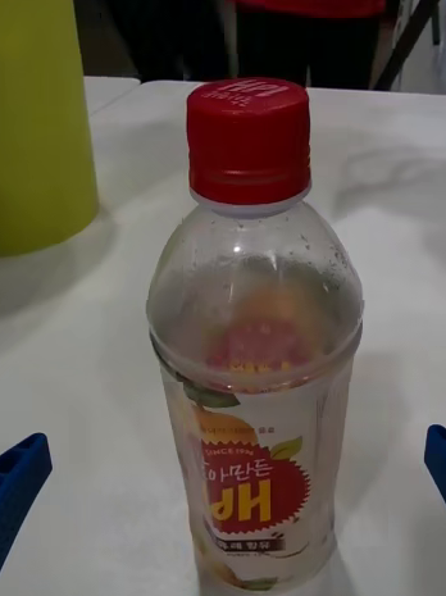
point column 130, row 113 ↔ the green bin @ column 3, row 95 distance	0.397 m
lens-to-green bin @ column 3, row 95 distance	0.383 m
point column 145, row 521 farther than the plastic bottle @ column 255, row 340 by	0.122 m
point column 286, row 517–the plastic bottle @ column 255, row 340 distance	0.086 m
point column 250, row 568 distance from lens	0.205 m
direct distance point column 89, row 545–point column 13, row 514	0.144 m
